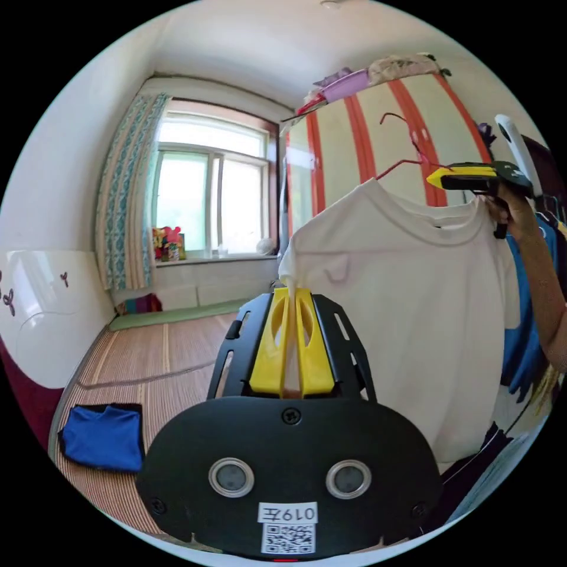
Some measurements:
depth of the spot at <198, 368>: 81.7 centimeters
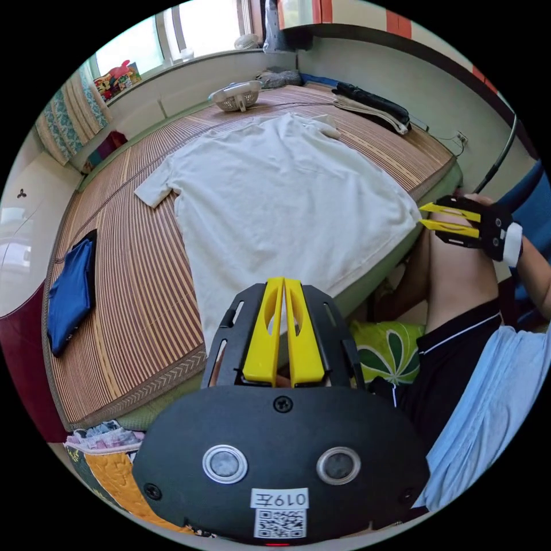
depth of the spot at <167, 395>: 22.2 centimeters
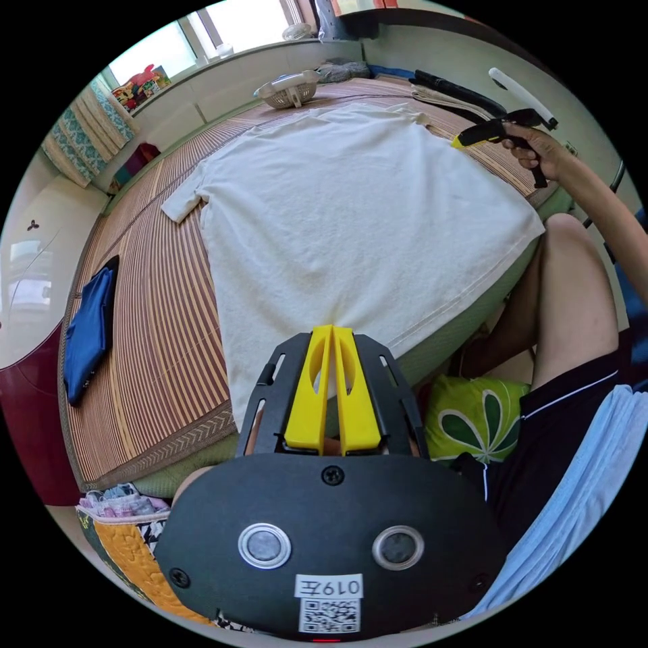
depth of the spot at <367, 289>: 22.5 centimeters
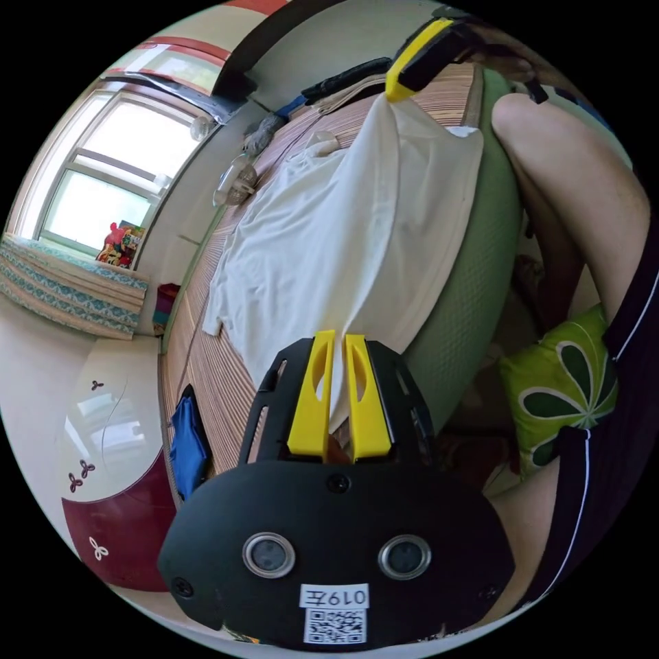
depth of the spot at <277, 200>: 48.2 centimeters
